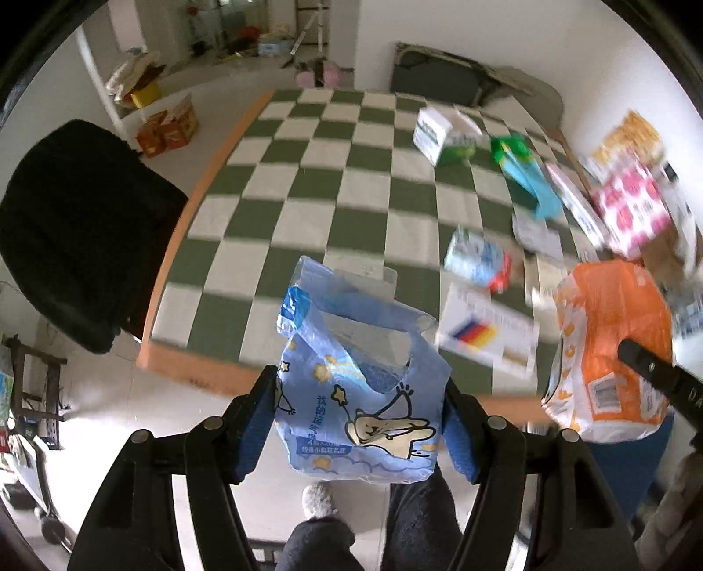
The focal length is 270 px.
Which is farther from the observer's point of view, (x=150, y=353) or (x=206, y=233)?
(x=206, y=233)

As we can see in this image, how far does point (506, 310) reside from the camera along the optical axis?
30.8 centimetres

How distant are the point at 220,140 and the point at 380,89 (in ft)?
3.641

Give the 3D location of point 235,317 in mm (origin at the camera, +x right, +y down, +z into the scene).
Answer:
(-141, 23, 299)

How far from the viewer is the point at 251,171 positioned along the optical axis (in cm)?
38.2

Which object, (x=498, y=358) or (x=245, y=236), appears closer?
(x=498, y=358)

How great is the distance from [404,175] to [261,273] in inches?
10.18

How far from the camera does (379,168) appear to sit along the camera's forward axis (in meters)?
0.385

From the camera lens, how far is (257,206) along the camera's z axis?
35.6 cm

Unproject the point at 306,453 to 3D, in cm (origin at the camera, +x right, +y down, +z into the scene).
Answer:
(-1.9, 6.4, 9.7)

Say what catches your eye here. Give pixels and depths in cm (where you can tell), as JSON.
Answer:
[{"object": "black chair", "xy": [74, 229]}, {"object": "green-blue packet", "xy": [522, 171], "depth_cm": 37.9}, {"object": "green-and-white checked table", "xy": [333, 185], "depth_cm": 37.0}, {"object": "white-green carton", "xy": [444, 136], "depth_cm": 34.9}, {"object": "pink-white pack", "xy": [628, 206]}]

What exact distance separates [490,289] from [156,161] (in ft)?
7.172

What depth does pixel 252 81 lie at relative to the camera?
180.3 cm

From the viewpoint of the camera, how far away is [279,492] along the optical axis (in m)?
0.804

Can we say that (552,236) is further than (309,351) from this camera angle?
Yes

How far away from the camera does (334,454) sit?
9.7cm

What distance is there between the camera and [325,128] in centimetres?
42.3

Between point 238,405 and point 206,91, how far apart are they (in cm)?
305.8
